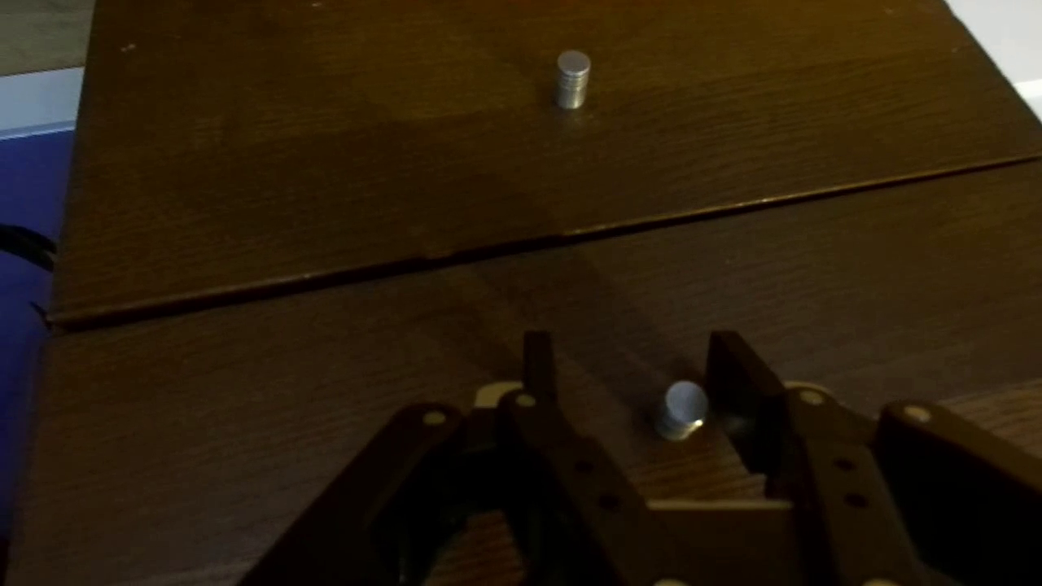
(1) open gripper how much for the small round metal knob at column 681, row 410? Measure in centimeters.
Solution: 1.2 cm.
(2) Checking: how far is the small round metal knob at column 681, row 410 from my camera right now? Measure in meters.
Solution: 0.151 m.
